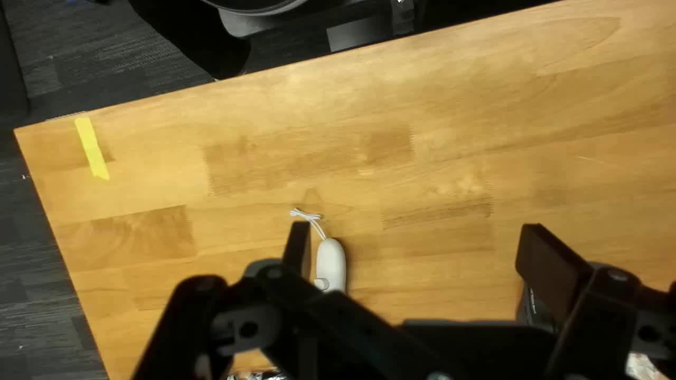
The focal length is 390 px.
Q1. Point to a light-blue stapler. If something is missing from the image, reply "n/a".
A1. n/a

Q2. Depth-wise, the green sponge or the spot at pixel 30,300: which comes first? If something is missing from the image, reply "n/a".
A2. n/a

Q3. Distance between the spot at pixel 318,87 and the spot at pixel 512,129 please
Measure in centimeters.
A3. 23.3 cm

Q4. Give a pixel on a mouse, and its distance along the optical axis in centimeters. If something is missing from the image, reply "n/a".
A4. 331,265, 49.6 cm

